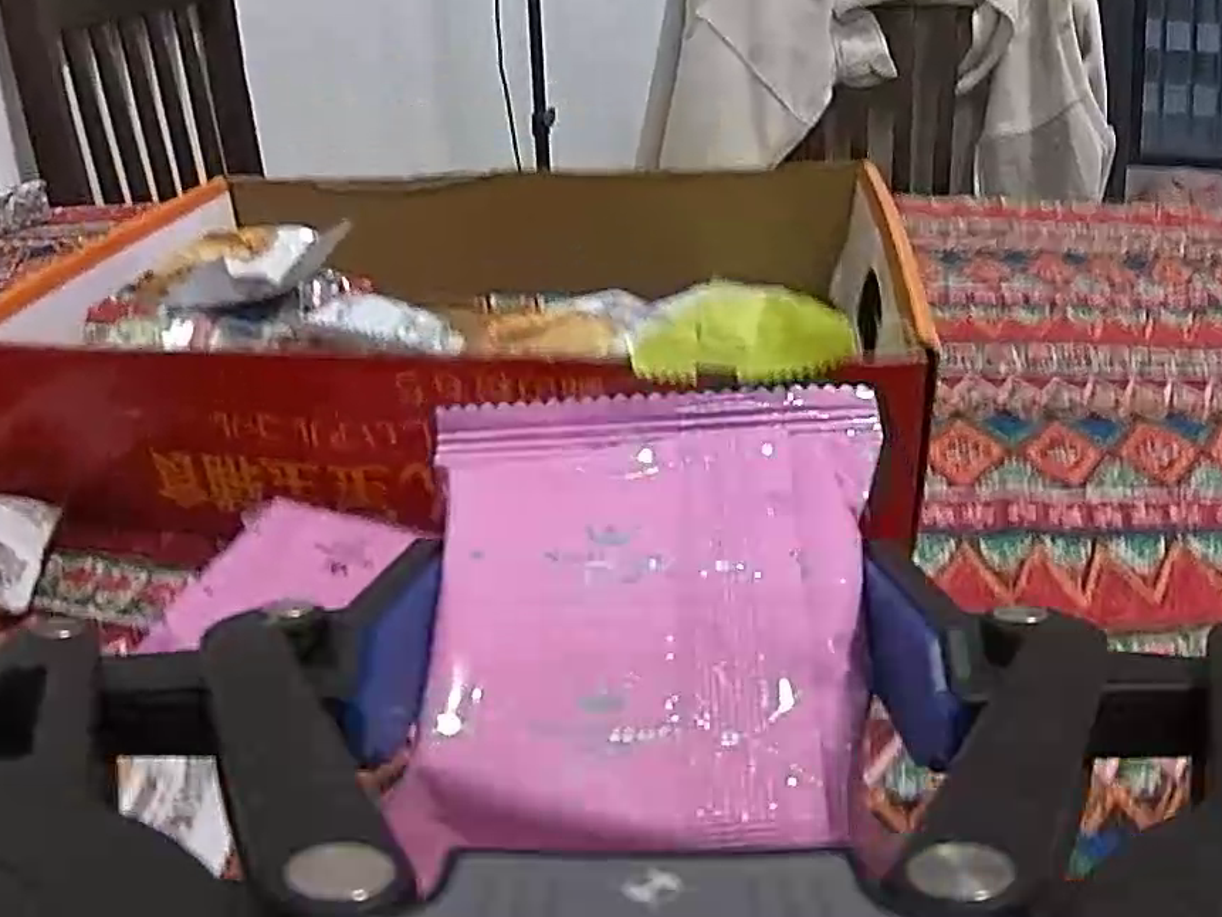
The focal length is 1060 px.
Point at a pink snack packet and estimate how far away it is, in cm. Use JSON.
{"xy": [654, 611], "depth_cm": 12.7}
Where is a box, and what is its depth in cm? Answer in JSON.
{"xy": [200, 440], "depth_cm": 30.4}
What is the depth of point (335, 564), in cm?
27.4
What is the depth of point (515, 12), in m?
1.792
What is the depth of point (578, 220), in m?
0.504
